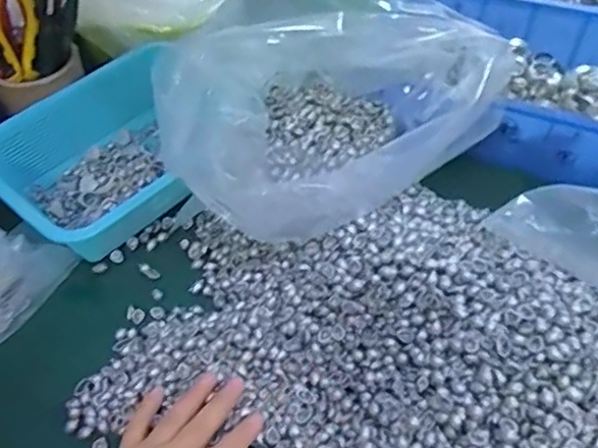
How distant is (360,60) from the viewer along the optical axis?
59.0 cm

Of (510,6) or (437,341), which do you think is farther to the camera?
(510,6)

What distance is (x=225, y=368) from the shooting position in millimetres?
478

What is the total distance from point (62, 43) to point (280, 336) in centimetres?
38.6

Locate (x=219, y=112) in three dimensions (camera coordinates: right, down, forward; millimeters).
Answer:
(-67, -94, 506)

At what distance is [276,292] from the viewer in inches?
20.22

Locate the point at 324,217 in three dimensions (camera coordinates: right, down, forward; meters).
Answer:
(0.021, -0.005, 0.508)

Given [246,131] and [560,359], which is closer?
[560,359]

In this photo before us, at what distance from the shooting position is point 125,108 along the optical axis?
2.290 feet

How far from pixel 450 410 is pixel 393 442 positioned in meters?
0.046

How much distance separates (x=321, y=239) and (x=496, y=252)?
14.0 centimetres

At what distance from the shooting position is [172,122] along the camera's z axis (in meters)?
0.454

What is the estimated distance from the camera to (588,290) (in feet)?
1.617

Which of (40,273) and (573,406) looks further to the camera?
(40,273)

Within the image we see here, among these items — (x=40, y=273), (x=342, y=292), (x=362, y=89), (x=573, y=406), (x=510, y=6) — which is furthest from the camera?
(x=510, y=6)

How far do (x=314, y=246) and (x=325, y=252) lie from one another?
1.0 centimetres

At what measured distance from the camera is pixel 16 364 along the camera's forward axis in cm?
51.1

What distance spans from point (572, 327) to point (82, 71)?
54.9 cm

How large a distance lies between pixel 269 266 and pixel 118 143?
10.73 inches

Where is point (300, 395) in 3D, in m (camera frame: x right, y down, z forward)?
(0.000, 0.134, 0.472)

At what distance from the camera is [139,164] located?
660 mm

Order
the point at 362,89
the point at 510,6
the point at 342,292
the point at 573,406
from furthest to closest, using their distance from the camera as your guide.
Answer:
the point at 510,6 > the point at 362,89 > the point at 342,292 > the point at 573,406

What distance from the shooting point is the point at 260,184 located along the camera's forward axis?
52.2cm
